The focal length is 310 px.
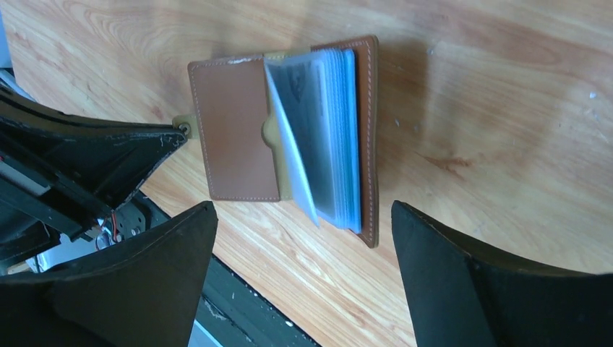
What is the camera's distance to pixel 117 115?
1.125 ft

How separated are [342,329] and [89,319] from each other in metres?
0.228

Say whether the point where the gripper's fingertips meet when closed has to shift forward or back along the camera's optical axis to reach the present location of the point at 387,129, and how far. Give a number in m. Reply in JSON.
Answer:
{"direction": "forward", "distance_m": 0.031}

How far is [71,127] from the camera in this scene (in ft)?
0.650

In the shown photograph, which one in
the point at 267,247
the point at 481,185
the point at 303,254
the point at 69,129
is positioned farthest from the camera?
the point at 267,247

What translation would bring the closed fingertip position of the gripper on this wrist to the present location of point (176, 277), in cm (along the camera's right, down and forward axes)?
(-3.6, 1.7, -4.7)

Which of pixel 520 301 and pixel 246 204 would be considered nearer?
pixel 520 301

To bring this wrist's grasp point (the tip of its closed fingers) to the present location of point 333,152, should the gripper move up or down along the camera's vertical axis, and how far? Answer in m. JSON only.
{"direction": "up", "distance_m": 0.028}

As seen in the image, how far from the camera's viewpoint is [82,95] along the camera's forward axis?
1.227 ft

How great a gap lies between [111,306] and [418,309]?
0.320ft

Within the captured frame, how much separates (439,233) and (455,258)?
1.5 cm

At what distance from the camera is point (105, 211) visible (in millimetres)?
224

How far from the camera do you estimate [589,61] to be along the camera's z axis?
12.5 centimetres

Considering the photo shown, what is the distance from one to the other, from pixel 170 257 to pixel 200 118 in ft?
0.486

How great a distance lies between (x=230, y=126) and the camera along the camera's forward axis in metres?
0.221

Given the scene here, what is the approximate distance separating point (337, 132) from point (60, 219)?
0.184 m

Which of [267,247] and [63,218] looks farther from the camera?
[267,247]

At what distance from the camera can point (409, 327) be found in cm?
21.6

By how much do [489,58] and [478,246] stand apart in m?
0.099

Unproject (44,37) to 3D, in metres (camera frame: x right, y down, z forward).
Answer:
(-0.321, -0.167, 0.380)

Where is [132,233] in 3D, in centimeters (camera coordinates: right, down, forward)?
(-21.8, 7.9, 39.3)

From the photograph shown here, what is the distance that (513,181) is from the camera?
153mm

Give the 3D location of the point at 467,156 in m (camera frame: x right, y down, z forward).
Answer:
(0.086, -0.008, 0.161)

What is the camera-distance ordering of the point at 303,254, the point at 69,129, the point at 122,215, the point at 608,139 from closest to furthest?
the point at 608,139 → the point at 69,129 → the point at 303,254 → the point at 122,215

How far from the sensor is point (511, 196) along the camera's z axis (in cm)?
15.5

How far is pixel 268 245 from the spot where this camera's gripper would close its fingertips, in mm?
133

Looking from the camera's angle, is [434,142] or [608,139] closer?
[608,139]
